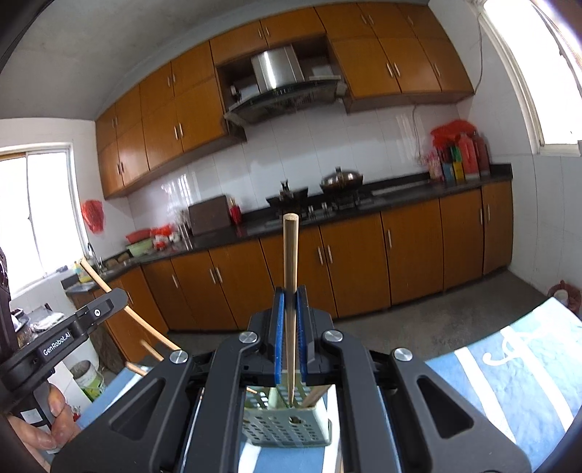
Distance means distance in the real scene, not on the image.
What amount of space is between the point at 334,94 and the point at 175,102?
125.6cm

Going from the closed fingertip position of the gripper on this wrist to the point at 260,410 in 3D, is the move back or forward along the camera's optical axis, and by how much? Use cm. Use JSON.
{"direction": "forward", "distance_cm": 6.6}

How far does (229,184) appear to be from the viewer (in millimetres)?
1887

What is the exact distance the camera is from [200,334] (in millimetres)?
1670

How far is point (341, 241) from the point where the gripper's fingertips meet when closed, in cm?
120.5

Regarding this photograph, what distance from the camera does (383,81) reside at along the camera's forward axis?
1.177m

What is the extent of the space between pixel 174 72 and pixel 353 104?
59.12 inches

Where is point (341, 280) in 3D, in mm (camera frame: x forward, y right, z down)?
(1364, 315, 276)

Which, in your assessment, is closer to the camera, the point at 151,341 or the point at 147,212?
the point at 151,341

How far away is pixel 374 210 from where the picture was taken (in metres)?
1.224

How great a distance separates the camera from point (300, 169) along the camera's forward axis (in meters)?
1.765

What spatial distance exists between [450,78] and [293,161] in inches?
59.41

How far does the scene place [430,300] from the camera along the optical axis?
1.321 meters

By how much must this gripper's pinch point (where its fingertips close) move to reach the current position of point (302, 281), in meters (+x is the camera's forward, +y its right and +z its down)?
(1.270, 0.074, 0.247)

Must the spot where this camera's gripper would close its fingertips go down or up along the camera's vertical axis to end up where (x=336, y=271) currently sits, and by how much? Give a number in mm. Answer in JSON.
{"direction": "down", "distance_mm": 179}

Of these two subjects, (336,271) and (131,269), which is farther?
(131,269)

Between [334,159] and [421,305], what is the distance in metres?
1.285

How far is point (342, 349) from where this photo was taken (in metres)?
0.070

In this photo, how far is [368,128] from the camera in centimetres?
160.3

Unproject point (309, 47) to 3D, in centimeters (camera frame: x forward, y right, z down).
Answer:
(130.7, 14.9, -150.0)

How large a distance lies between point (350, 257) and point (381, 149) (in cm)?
96.4

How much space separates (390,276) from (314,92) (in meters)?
1.328

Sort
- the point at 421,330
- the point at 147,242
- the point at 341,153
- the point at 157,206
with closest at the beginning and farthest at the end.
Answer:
the point at 421,330, the point at 341,153, the point at 147,242, the point at 157,206

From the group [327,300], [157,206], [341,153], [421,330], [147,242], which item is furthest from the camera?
[157,206]

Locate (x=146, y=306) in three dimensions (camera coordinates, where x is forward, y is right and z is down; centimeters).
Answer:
(153.5, -121.0, 58.7)

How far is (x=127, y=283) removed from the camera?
139.7cm
